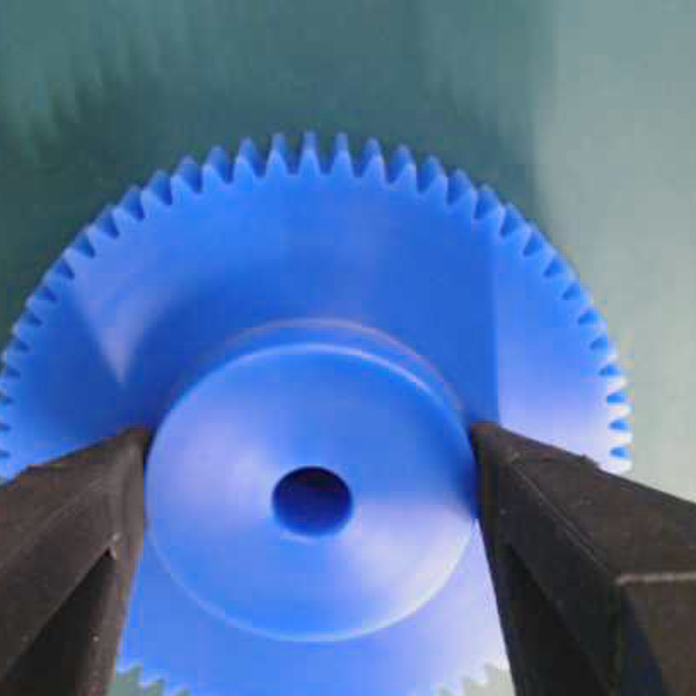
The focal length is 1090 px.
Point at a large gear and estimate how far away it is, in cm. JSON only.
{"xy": [311, 314], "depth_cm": 15.9}
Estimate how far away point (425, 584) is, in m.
0.167
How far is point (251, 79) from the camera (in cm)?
16.4
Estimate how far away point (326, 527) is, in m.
0.165
